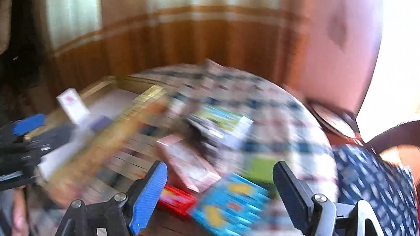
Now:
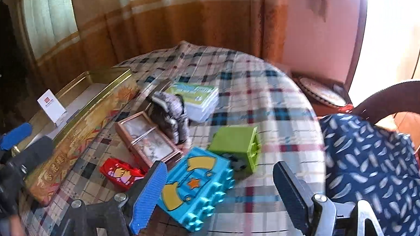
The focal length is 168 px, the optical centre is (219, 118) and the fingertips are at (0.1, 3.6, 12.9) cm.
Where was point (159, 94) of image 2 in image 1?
[196, 117]
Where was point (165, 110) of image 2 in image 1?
[202, 135]
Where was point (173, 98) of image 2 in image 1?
[209, 124]
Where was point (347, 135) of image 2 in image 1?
[354, 168]
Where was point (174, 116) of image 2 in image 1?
[210, 141]
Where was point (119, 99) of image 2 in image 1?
[149, 113]
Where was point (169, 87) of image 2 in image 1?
[202, 109]
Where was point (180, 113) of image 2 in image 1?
[216, 138]
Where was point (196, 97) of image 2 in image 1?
[230, 125]
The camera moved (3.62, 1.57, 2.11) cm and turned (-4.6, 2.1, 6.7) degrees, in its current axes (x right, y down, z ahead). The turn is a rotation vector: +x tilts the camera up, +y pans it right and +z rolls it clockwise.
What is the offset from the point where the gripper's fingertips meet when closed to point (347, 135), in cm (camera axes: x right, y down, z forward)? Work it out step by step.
Match in image 1: (354, 168)
Lens distortion: too large to triangulate
Depth ≈ 24.9 cm
Right of the camera ≈ 24.2 cm
Down from the camera ≈ 3.2 cm
Offset = (right, down, depth) − fingertips = (24.2, 3.2, 24.9) − (0.1, 3.6, 12.9) = (24.1, -0.4, 12.0) cm
Between the fingers? no
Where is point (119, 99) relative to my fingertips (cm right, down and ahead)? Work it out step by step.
Match in image 1: (149, 113)
Lens distortion: too large to triangulate
Depth ≈ 25.2 cm
Right of the camera ≈ -17.1 cm
Down from the camera ≈ -3.2 cm
Offset = (right, down, depth) − fingertips = (-17.1, -3.2, 25.2) − (0.1, 3.6, 12.9) = (-17.2, -6.8, 12.3) cm
Between the fingers? no
